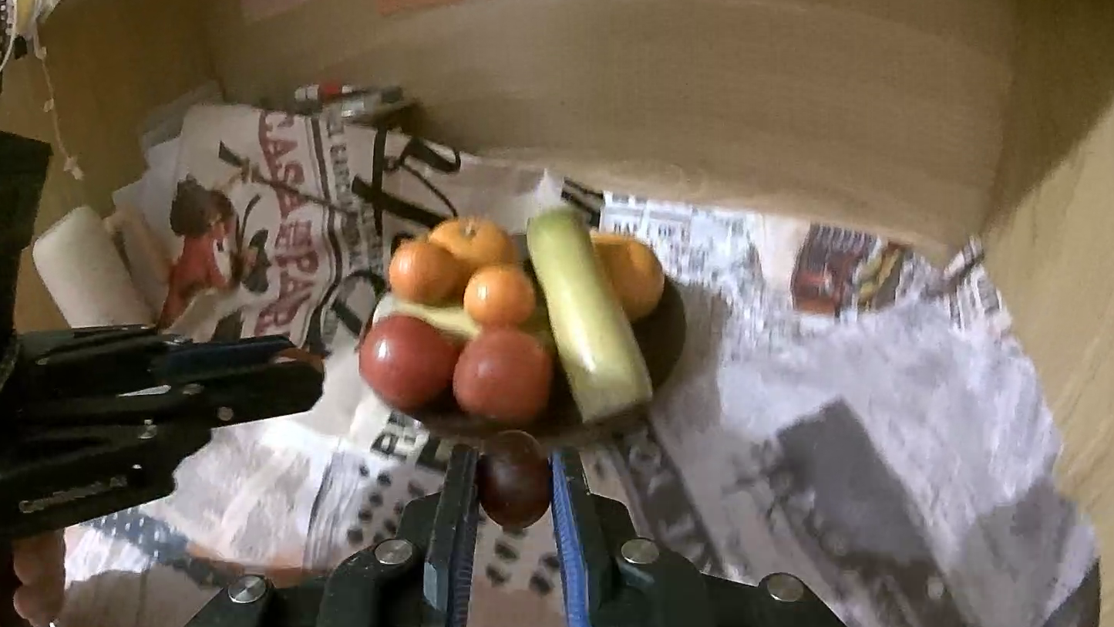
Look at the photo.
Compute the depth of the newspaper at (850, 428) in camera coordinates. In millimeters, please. 205 millimeters
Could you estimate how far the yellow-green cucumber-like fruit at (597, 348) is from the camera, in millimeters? 203 millimeters
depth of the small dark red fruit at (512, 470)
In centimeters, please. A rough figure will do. 12 centimeters
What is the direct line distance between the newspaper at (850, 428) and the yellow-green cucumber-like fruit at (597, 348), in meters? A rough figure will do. 0.15 meters
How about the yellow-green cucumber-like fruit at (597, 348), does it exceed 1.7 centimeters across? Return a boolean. True
